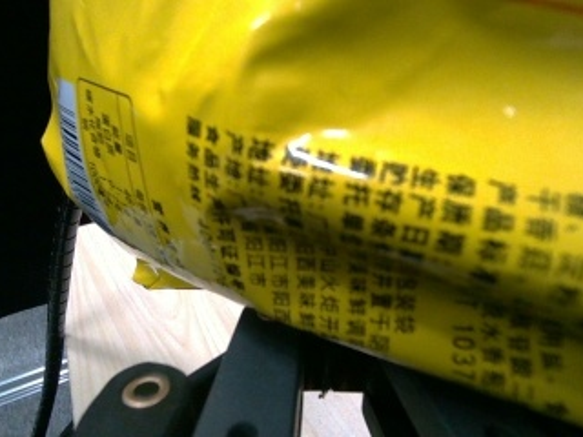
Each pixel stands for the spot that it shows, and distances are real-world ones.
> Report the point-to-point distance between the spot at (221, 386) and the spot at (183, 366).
about 7.7 inches
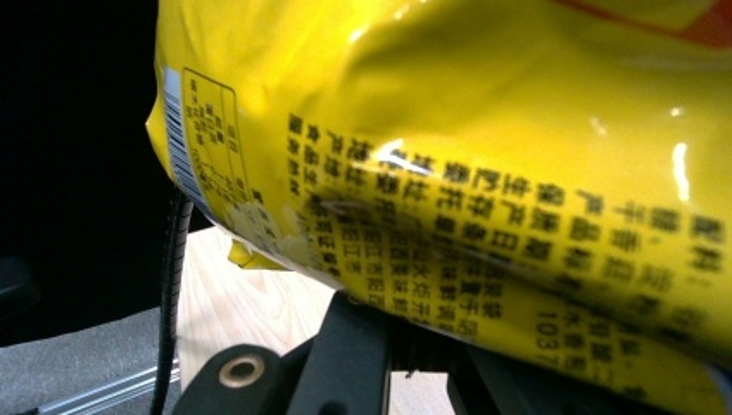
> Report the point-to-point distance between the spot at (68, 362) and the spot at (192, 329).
about 46.9 inches
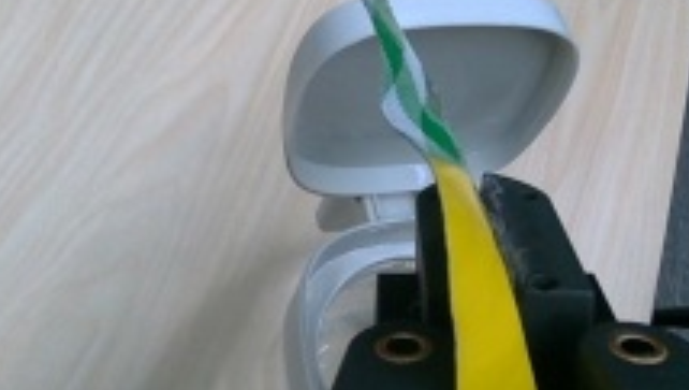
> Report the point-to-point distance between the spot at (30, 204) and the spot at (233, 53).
about 4.6 inches
